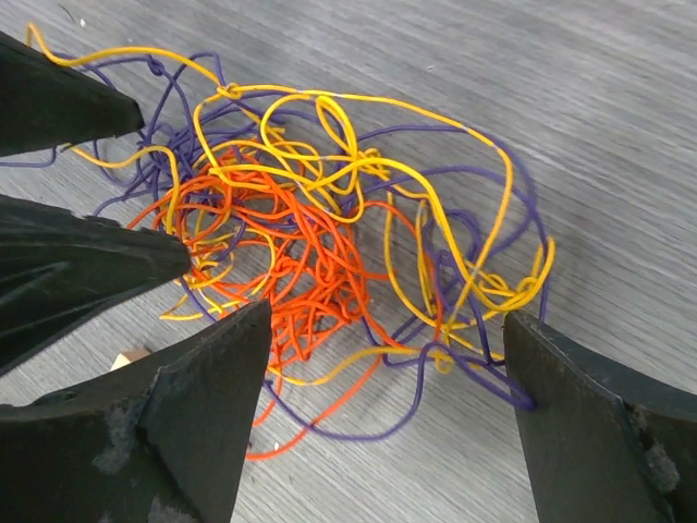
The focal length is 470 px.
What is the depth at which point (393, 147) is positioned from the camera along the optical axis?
7.50 inches

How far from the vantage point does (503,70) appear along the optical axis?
0.568 ft

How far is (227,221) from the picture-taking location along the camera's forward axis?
0.697 ft

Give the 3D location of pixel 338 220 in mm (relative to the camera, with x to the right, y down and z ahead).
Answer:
(-4, -16, 191)

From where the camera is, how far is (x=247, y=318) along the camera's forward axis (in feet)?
0.43

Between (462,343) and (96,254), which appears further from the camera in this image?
(462,343)

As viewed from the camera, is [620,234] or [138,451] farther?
[620,234]

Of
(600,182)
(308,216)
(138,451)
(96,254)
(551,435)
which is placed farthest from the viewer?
(308,216)

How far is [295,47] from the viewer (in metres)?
0.21

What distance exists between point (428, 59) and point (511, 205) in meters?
0.07

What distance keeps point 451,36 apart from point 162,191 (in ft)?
0.50

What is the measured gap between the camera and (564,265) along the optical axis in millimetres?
163

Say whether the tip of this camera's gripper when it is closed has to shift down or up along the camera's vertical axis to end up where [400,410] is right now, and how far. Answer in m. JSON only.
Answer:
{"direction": "down", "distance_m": 0.042}

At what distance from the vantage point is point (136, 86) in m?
0.25

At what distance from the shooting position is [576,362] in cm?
9.2

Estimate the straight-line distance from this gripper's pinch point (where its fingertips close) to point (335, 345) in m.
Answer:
0.06

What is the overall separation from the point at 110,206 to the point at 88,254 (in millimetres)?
129

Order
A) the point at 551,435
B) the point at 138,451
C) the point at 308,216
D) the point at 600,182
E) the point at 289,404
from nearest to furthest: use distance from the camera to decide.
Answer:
the point at 138,451, the point at 551,435, the point at 600,182, the point at 308,216, the point at 289,404

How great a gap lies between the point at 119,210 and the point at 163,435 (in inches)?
7.63

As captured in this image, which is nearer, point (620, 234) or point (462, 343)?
point (620, 234)

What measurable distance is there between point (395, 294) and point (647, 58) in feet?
0.41

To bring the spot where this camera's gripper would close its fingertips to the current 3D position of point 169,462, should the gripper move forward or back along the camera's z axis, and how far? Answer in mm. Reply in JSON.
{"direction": "back", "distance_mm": 63}

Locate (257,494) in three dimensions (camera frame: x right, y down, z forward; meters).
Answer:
(-0.040, 0.104, 0.213)

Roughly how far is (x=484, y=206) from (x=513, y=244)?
1.8 cm

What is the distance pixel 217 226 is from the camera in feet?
0.67

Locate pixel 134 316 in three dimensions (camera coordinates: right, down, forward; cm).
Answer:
(-10.5, 2.7, 24.4)

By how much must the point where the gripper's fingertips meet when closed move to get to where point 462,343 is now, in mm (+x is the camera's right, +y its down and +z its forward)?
(32, 14, 28)
